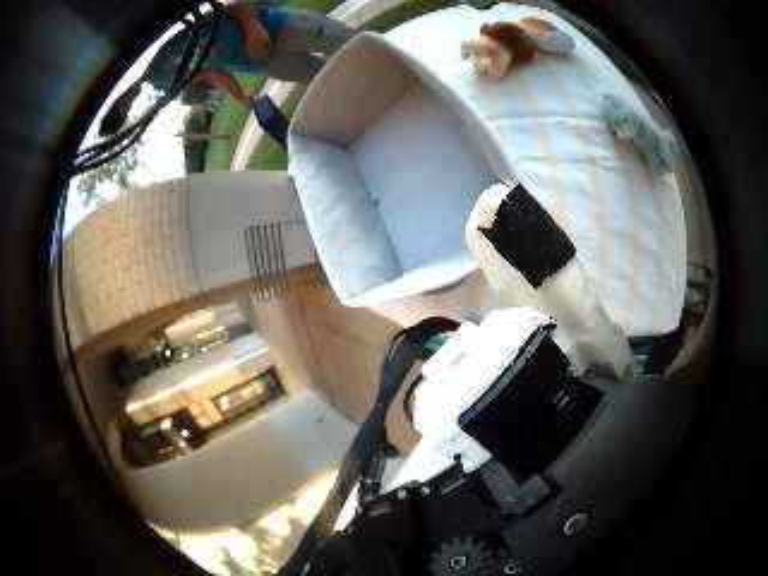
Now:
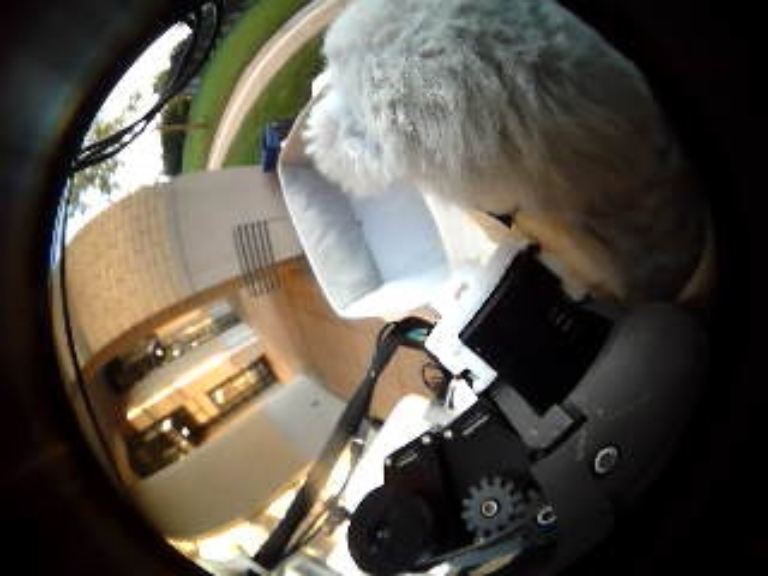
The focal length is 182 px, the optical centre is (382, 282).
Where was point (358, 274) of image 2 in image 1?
[373, 260]
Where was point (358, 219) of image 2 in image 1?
[375, 198]
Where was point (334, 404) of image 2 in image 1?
[341, 423]
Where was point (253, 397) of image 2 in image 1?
[258, 407]
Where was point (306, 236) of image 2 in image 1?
[309, 206]
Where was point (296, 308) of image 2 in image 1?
[308, 320]
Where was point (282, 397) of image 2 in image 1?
[287, 410]
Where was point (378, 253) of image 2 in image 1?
[398, 237]
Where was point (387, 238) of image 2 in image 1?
[411, 217]
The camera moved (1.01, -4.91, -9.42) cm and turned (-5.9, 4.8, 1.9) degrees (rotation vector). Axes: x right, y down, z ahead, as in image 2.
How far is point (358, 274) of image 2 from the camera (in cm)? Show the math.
Same point in image 1: (373, 260)
Lens distortion: small
With the camera's turn undone = (373, 260) rotated by (5.9, -4.8, -1.9) degrees = (356, 241)
Parallax in y = 241 - 274 = -33 px
Pixels from centre = 241 - 282 = -41 px
Depth = (focal length * move down - pixels from centre * move ahead) / parallax = (182 * (-4.91) - (-41) * (-9.42)) / (-33) = (-893.62 - 386.22) / (-33) = -1279.84 / (-33) = 38.8 cm
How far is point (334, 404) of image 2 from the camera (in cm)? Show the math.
Same point in image 1: (341, 423)
Lens distortion: too large to triangulate
Estimated depth: about 299.7 cm
